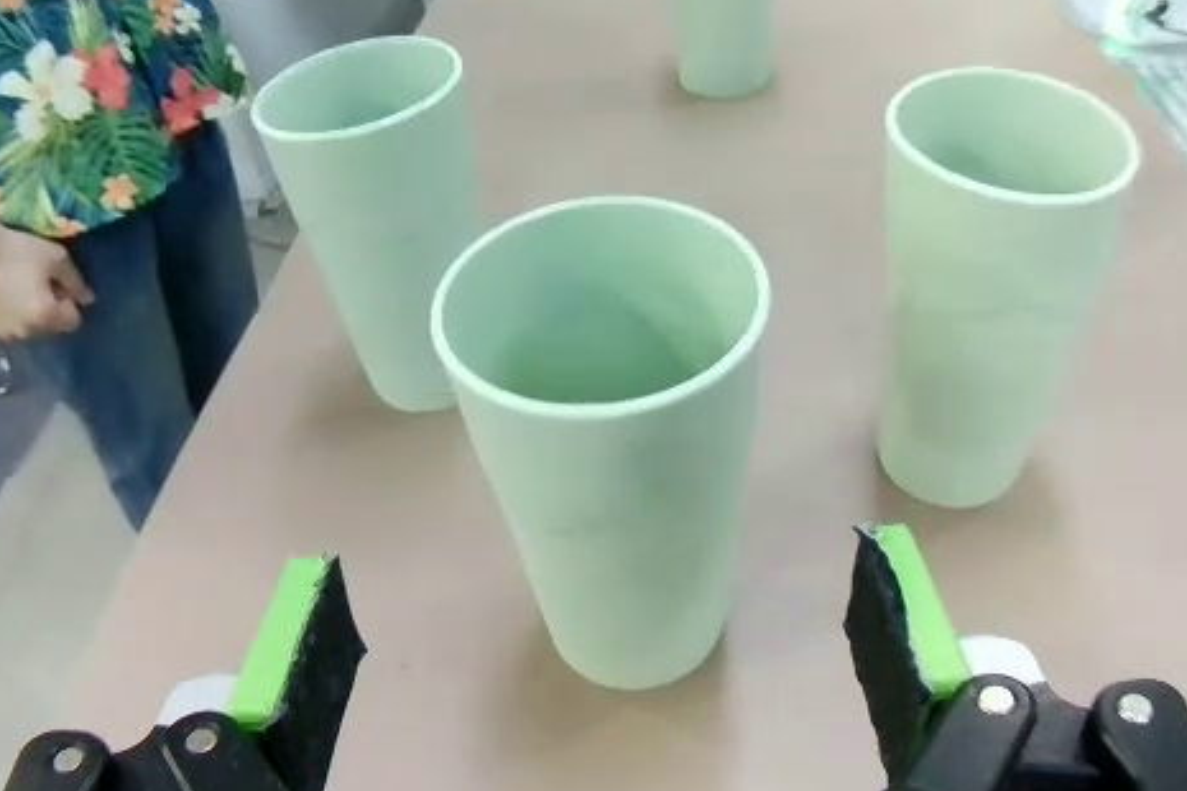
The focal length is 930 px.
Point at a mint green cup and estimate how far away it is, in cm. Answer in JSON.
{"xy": [596, 325], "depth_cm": 29.8}
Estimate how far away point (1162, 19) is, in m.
0.89
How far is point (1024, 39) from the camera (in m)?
0.65
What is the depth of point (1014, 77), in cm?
30.2
